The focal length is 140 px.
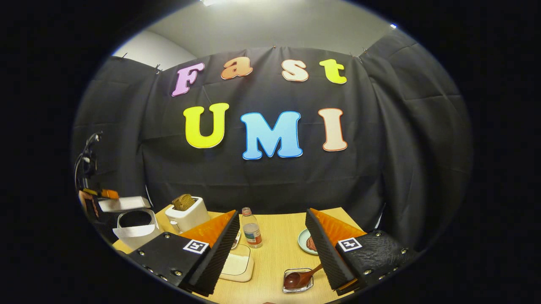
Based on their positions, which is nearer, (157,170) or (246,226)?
(246,226)

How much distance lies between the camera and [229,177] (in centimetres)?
77.0

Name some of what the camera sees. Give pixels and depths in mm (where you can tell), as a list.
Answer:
- cooker (134, 230)
- wooden table (279, 253): 382 mm
- clear chopstick holder (291, 289)
- small bottle (251, 229): 402 mm
- white toaster (186, 213): 429 mm

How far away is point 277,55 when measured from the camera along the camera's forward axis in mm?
775

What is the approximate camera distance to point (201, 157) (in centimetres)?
75.5

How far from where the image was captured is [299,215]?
655mm

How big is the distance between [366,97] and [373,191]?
761mm

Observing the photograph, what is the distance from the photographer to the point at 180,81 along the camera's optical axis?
0.687m

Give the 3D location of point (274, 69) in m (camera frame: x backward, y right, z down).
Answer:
(-0.771, 0.021, -0.674)

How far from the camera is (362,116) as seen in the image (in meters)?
0.755

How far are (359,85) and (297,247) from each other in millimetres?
1219

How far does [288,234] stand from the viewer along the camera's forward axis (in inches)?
19.83

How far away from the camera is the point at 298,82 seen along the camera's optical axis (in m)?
0.778

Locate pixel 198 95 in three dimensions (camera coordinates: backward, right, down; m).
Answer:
(-0.726, -0.486, -0.447)

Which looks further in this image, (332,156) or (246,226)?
(332,156)

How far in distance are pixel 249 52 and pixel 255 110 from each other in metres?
0.600

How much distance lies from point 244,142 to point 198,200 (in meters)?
0.442
